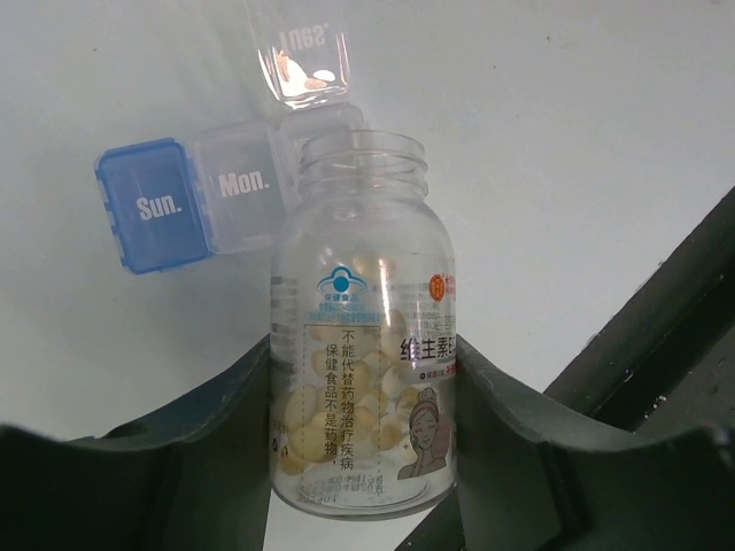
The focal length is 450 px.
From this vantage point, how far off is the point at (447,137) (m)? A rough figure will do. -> 0.17 m
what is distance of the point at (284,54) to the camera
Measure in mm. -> 159 mm
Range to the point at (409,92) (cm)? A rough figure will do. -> 17 cm
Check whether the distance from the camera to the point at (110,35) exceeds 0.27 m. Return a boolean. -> False
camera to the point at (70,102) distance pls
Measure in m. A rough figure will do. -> 0.15 m
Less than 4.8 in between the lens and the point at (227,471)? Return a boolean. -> True
